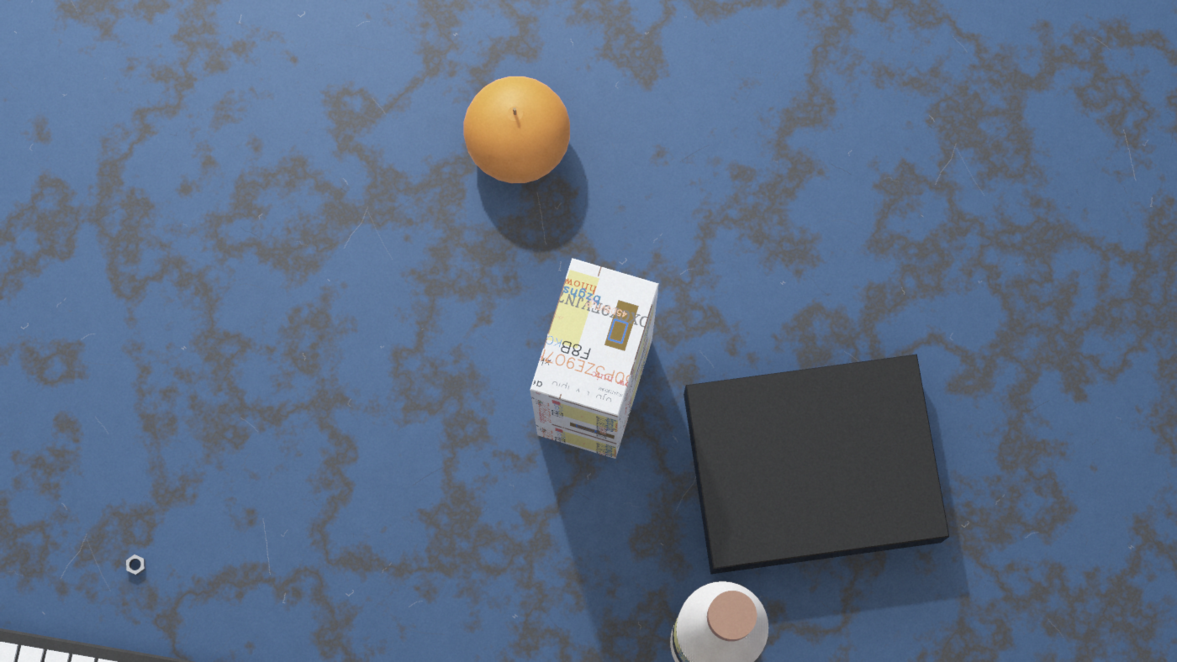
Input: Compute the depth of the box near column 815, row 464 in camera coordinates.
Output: approx. 1.43m
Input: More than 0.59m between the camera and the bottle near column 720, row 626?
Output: yes
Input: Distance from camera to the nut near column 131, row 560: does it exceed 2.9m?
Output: no
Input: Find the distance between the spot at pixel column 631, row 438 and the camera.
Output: approx. 1.48m
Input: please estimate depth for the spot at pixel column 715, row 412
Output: approx. 1.44m
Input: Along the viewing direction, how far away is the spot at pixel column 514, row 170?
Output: approx. 1.47m
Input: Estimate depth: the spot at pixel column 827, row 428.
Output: approx. 1.44m
